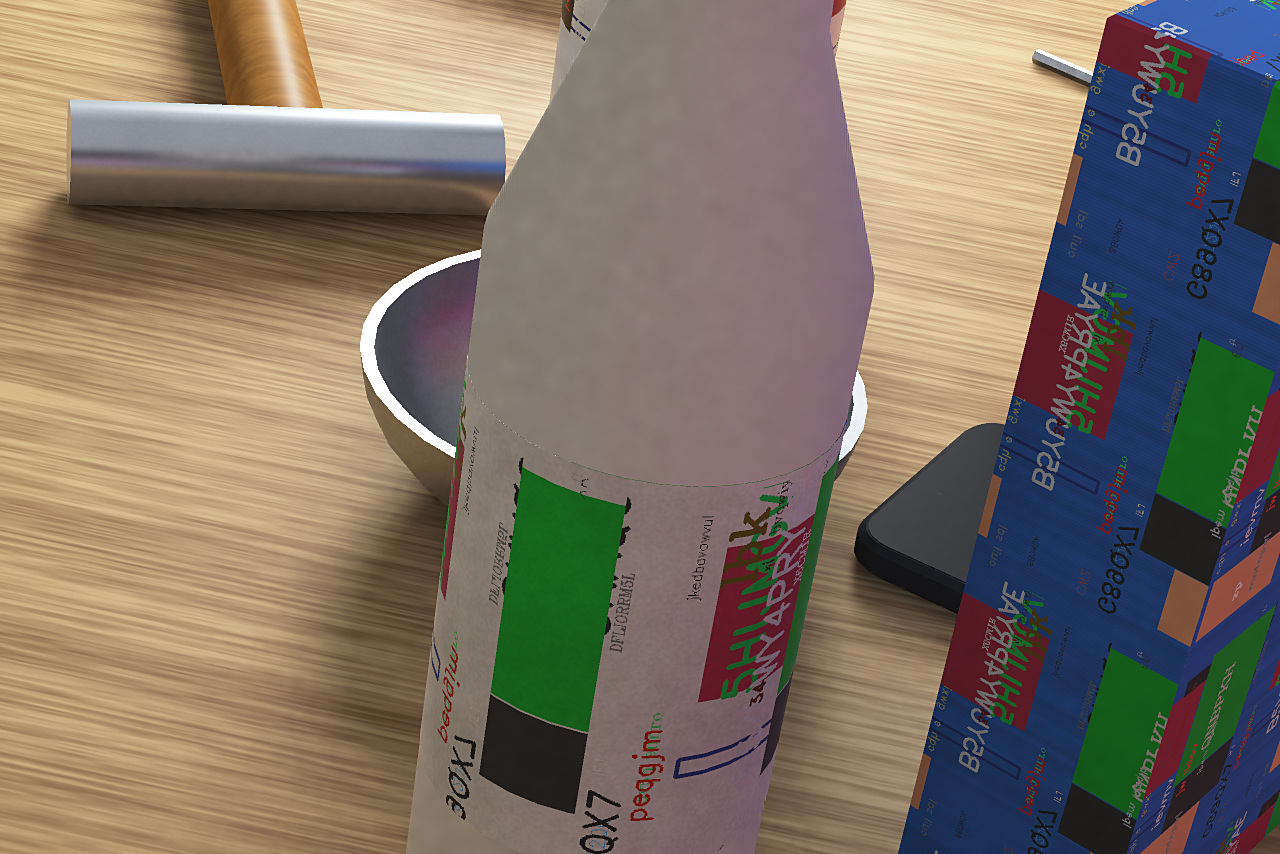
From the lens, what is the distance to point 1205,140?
1.317ft

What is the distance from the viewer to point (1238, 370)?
411mm

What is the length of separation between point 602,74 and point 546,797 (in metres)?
0.118

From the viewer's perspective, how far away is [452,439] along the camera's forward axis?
1.968 feet

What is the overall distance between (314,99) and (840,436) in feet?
1.064

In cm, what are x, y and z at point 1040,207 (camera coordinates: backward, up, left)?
(-76.0, 6.2, -11.4)

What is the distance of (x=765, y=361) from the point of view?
0.385 m

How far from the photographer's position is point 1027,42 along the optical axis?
2.834 feet

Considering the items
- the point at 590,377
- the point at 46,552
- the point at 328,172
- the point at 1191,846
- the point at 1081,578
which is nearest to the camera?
the point at 590,377

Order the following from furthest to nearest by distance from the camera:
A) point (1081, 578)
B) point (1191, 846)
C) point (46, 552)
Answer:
point (46, 552), point (1191, 846), point (1081, 578)

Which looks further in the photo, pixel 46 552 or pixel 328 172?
pixel 328 172

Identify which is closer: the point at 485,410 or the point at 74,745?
the point at 485,410

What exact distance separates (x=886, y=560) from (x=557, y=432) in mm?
203

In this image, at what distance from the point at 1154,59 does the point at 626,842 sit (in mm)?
148

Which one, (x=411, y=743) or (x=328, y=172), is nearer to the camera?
(x=411, y=743)

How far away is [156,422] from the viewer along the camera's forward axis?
0.600 m

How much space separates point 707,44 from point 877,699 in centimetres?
21.2

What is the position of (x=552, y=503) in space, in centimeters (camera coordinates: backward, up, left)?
(-39.9, -1.1, 1.3)

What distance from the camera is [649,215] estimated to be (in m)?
0.378

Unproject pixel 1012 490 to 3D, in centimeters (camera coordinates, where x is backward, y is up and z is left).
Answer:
(-44.7, -1.1, -6.2)

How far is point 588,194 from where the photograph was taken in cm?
38.2

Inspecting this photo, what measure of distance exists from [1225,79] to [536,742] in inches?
5.77

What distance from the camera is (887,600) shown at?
22.88 inches
